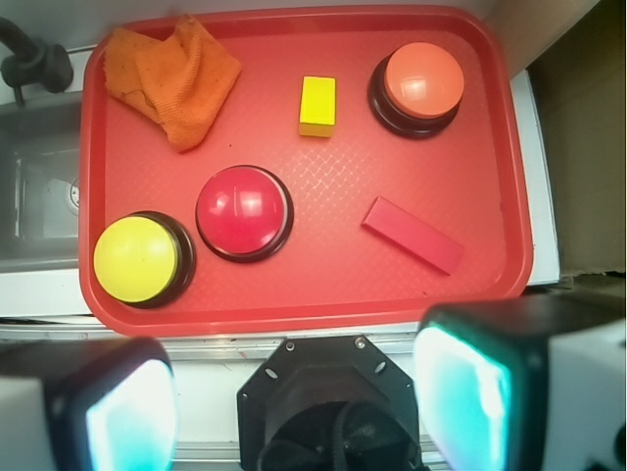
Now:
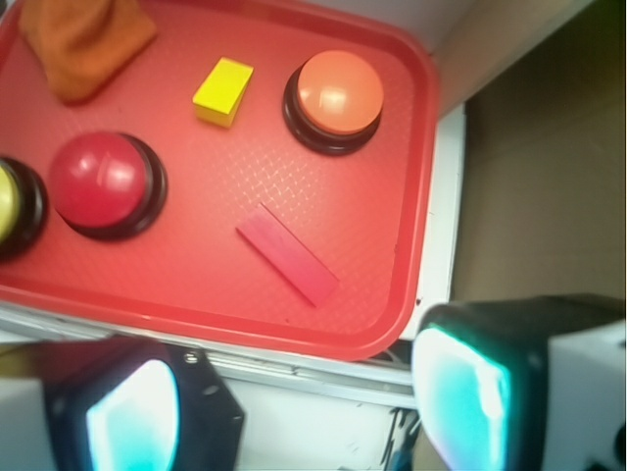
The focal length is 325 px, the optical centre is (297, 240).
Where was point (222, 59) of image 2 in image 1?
[305, 77]
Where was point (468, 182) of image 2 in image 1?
[546, 130]
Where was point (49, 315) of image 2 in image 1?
[218, 338]
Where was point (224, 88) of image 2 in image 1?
[320, 103]
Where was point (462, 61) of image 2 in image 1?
[524, 25]
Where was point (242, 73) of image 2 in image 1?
[329, 85]
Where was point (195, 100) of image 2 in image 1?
[301, 120]
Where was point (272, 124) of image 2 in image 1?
[365, 123]
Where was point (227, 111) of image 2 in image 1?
[332, 122]
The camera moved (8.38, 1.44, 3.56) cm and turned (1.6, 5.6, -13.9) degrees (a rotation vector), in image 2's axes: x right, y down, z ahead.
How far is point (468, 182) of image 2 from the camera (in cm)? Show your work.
Match in image 1: (546, 130)
Lens distortion: too large to triangulate
Depth ≈ 33.1 cm
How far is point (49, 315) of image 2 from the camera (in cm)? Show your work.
Match in image 1: (218, 338)
Lens distortion: too large to triangulate
Depth ≈ 26.0 cm
